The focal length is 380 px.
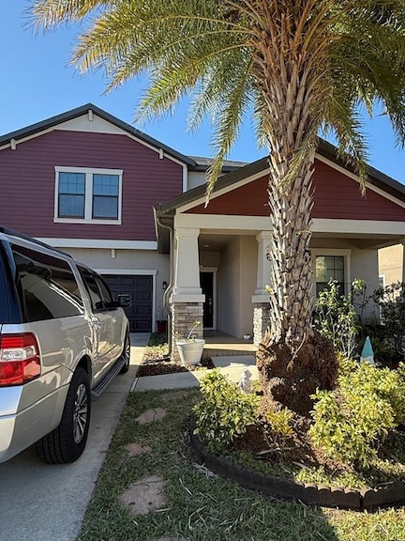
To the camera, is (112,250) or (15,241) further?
(112,250)

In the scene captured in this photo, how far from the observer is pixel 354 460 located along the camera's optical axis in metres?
3.29

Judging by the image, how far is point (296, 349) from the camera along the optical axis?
428cm

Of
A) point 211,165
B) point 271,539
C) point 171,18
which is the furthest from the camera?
point 211,165

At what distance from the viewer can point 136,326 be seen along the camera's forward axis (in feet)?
50.3

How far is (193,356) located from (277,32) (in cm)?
605

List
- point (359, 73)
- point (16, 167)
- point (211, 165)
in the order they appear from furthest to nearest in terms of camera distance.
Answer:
point (16, 167) → point (211, 165) → point (359, 73)

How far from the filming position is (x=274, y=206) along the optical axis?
4755mm

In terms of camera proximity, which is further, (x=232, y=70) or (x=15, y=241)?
(x=232, y=70)

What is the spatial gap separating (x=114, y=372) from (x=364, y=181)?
20.0 ft

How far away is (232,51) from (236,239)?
6357 mm

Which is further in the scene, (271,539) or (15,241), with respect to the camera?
(15,241)

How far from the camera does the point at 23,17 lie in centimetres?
501

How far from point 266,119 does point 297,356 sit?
9.74ft

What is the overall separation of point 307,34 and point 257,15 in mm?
610

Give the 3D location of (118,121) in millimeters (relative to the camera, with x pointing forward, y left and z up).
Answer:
(14926, 3191, 5673)

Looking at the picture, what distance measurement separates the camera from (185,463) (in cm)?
366

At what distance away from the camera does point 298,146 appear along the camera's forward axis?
179 inches

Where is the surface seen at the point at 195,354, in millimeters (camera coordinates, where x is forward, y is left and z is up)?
(8236, 142, -1821)

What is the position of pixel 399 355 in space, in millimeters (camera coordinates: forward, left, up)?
(8391, -4426, -1906)

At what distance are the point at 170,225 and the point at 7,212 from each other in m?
7.90

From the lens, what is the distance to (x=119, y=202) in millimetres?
14898

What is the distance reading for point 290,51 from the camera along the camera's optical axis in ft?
14.6
